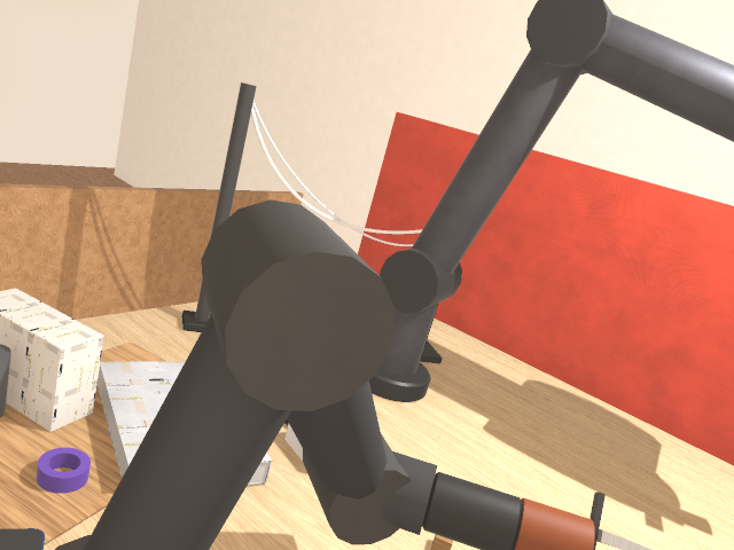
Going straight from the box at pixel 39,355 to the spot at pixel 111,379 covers 4.5 inches.
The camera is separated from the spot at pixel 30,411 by 28.3 inches.
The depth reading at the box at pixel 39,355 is 27.4 inches.
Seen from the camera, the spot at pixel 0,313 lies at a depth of 28.2 inches.
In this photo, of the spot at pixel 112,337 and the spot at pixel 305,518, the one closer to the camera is the spot at pixel 305,518.
